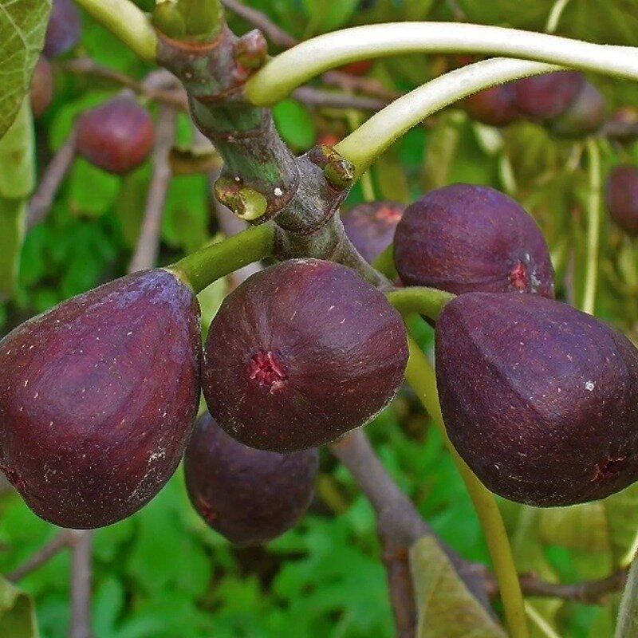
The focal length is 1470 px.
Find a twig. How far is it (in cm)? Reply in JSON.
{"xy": [155, 193], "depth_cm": 61.4}
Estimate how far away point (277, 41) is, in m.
0.681
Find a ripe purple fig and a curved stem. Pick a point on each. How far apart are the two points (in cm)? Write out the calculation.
Ripe purple fig: at (301, 356), depth ≈ 31.9 cm
Curved stem: at (427, 105), depth ≈ 31.6 cm
Offset across the image ≈ 6.1 cm
Depth offset = 31.9 - 31.6 = 0.3 cm
Straight-line distance = √(offset across the image² + depth offset²) = √(6.1² + 0.3²) = 6.1 cm
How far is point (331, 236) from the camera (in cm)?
33.8
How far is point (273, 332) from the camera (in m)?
0.319
